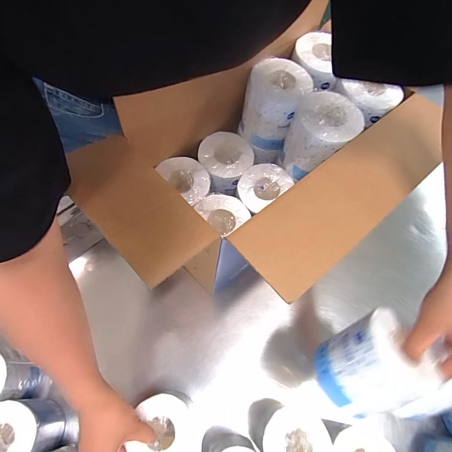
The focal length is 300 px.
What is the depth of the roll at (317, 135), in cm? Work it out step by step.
Edges: (280, 164), (356, 105)
Physical size ≈ 15.2 cm
Apparent size = √((356 - 280)² + (164 - 105)²) = 96 px
Distance from the camera = focal length × physical size / apparent size = 300 × 15.2 / 96 = 47.5 cm
